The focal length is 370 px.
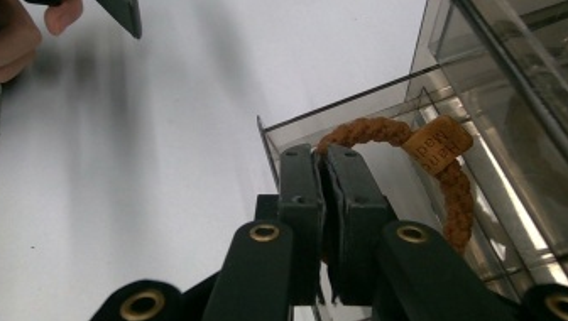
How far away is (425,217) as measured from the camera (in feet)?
0.591

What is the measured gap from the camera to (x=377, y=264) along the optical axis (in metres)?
0.074

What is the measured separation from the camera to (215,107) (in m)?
0.228

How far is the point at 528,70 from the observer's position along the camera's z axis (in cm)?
8.9

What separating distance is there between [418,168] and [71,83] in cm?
23.7

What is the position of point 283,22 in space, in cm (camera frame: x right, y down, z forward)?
(-0.1, -9.4, 24.7)

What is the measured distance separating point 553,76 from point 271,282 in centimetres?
8.1

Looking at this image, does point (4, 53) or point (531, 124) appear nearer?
point (531, 124)

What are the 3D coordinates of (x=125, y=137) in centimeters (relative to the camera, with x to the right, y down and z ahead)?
(-10.0, -1.5, 23.0)

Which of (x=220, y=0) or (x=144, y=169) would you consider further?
(x=220, y=0)

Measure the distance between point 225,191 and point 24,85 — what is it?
18.3 cm

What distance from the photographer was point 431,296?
5.5cm

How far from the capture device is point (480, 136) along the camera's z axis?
0.124 metres

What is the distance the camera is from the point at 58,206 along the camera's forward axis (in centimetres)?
21.8

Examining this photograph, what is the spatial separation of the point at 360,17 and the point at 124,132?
17.0 cm

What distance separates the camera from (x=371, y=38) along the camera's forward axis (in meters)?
0.230

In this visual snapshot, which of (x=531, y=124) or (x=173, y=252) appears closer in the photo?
(x=531, y=124)

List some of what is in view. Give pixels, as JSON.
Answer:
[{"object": "braided orange cord", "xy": [438, 164]}]
